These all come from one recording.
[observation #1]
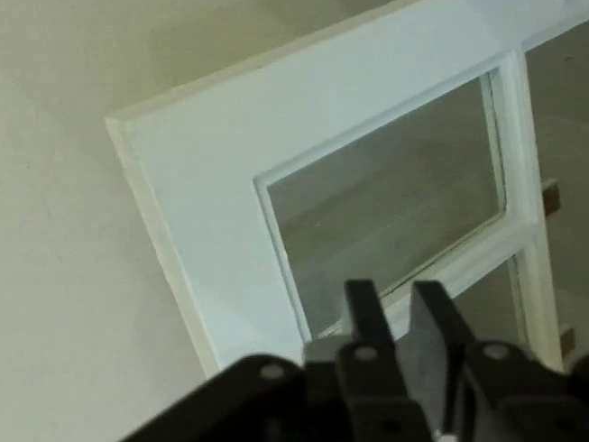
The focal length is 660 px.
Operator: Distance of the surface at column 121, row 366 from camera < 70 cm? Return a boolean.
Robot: True
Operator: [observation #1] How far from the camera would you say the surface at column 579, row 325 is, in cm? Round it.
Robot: 69 cm.
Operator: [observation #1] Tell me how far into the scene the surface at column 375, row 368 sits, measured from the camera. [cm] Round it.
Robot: 12 cm.
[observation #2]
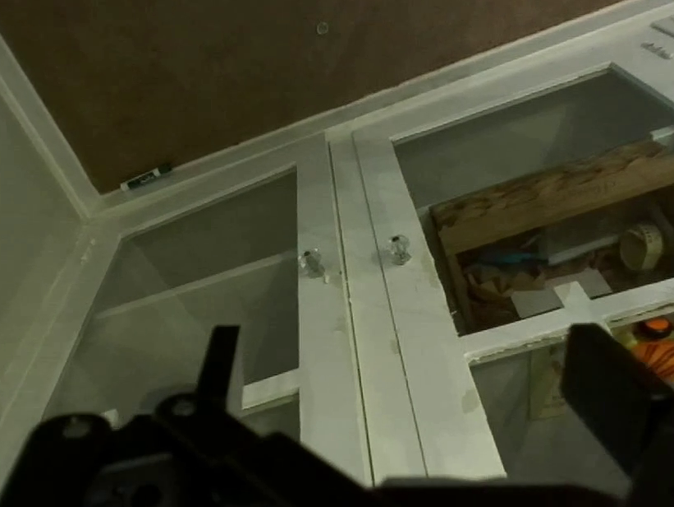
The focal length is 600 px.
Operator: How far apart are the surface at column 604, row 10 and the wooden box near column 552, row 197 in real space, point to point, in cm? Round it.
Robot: 55 cm.
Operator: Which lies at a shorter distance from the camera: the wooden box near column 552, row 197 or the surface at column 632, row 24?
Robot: The wooden box near column 552, row 197.
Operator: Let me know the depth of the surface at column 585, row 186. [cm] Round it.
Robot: 78 cm.
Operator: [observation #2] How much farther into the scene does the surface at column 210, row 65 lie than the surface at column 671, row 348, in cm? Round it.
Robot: 51 cm.
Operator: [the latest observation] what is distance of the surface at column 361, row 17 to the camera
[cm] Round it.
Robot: 110 cm.
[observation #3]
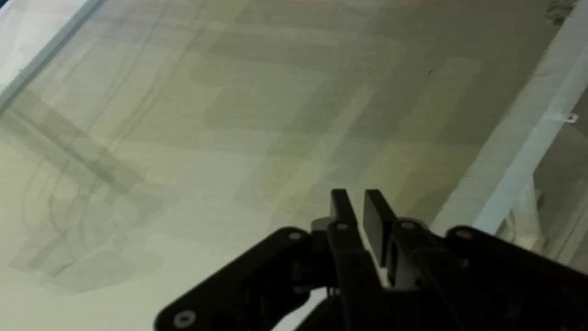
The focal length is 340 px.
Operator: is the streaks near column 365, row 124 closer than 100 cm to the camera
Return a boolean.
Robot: True
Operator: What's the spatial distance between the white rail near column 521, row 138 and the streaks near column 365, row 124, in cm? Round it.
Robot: 36 cm.
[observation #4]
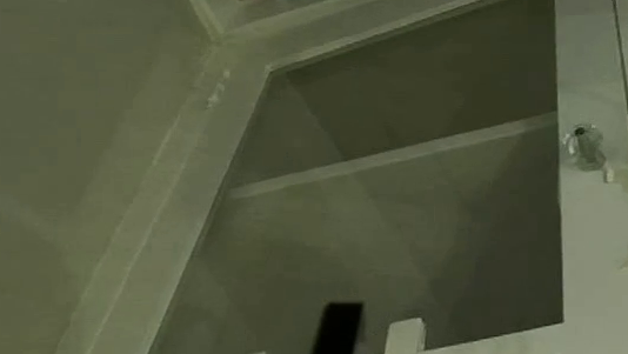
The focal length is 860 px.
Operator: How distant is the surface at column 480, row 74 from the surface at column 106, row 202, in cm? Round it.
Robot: 43 cm.
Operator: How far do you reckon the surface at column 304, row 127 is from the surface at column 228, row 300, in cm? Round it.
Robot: 28 cm.
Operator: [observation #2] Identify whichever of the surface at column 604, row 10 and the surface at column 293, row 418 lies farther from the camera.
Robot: The surface at column 604, row 10.
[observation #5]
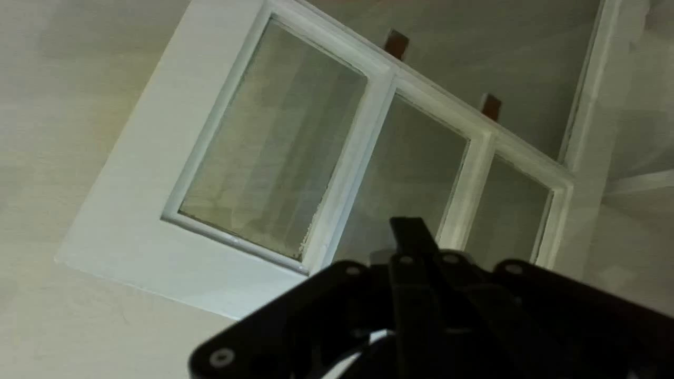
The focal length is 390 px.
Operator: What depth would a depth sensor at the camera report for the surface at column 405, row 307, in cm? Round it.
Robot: 10 cm.
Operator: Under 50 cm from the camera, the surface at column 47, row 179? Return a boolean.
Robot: True
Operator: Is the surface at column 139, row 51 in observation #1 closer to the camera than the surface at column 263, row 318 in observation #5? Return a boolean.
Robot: False
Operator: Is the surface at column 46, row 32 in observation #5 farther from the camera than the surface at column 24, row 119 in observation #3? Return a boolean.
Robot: False
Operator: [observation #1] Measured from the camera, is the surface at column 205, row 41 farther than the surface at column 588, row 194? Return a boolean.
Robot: False
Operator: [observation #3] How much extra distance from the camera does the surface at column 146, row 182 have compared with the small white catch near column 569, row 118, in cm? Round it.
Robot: 27 cm.
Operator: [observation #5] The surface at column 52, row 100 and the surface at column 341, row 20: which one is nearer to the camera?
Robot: The surface at column 52, row 100.
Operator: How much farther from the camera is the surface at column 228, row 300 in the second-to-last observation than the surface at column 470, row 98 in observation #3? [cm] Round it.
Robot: 18 cm.
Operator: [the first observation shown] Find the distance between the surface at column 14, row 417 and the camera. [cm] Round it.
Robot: 39 cm.
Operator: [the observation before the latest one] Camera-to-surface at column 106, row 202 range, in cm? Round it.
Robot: 91 cm.
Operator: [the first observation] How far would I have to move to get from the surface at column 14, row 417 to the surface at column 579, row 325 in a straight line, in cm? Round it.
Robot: 55 cm.
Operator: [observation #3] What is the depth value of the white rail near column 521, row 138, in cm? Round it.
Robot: 25 cm.
